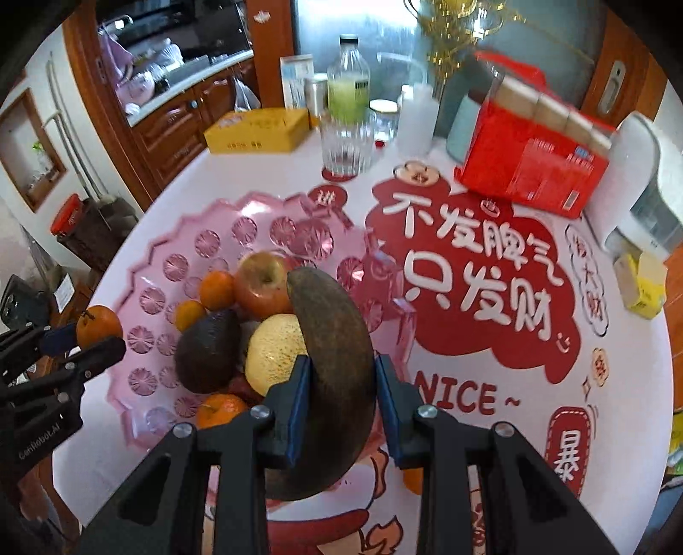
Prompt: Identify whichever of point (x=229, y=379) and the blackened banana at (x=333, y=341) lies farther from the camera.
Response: point (x=229, y=379)

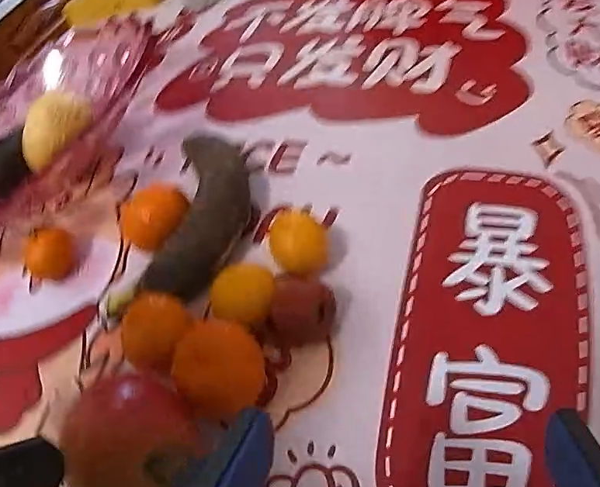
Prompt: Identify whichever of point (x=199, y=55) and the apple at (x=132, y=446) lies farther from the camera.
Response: point (x=199, y=55)

